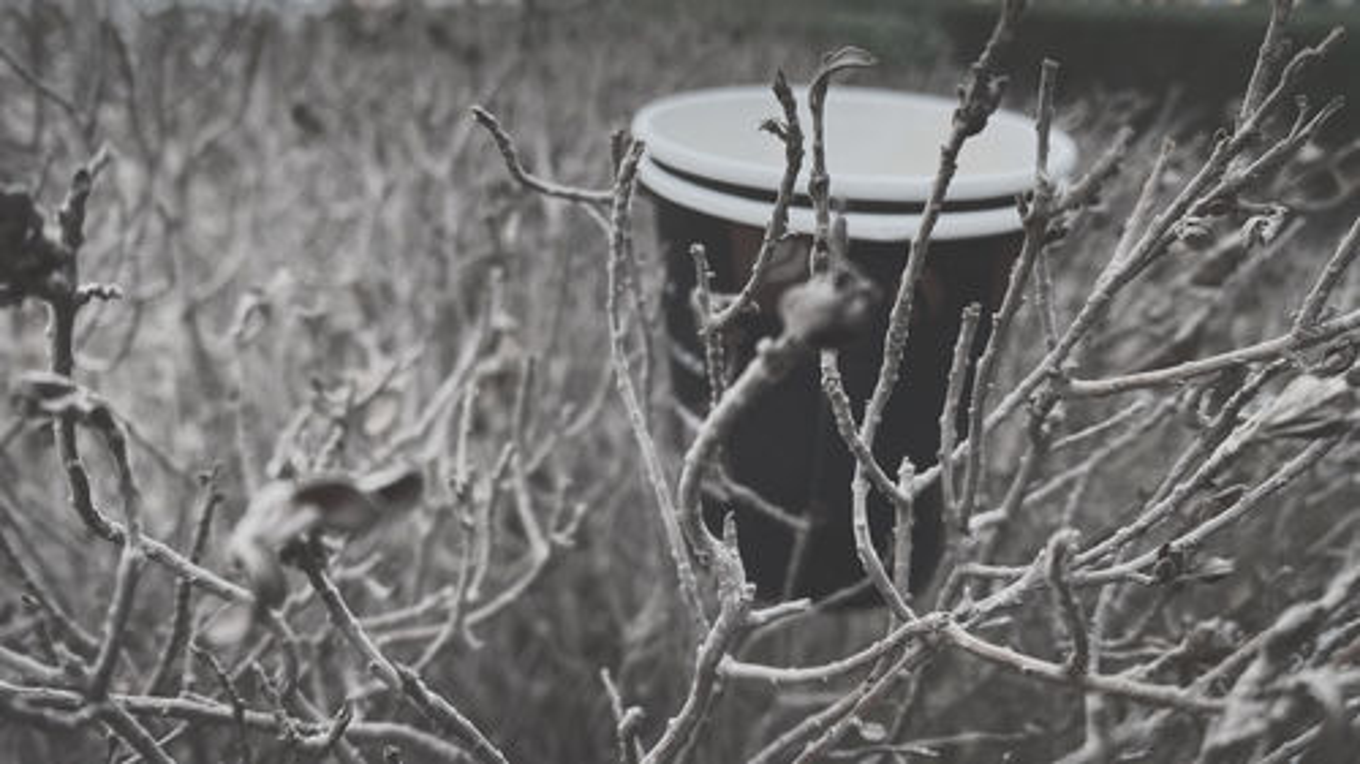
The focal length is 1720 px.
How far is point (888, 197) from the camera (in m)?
0.330
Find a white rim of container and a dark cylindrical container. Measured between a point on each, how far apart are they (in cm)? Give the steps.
White rim of container: at (844, 183), depth ≈ 32.9 cm
Dark cylindrical container: at (879, 224), depth ≈ 33.1 cm
Offset across the image ≈ 1.0 cm
Depth offset = 33.1 − 32.9 = 0.2 cm
Distance = √(offset across the image² + depth offset²) = √(1.0² + 0.2²) = 1.0 cm
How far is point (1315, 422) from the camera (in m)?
0.245
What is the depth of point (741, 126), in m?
0.415
